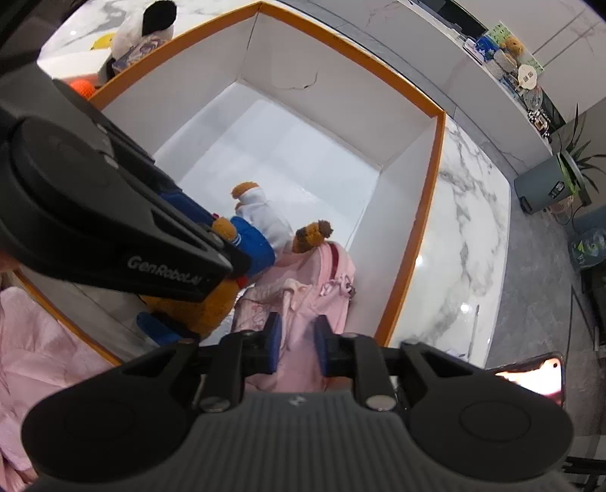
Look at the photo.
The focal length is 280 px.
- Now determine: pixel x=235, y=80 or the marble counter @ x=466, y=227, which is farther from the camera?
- the marble counter @ x=466, y=227
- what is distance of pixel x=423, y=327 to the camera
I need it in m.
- 0.289 m
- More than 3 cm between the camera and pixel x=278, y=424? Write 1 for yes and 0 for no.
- 1
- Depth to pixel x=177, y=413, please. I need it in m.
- 0.051 m
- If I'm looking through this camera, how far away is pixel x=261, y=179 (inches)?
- 10.6 in
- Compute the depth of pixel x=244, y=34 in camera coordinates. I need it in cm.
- 22.4 cm
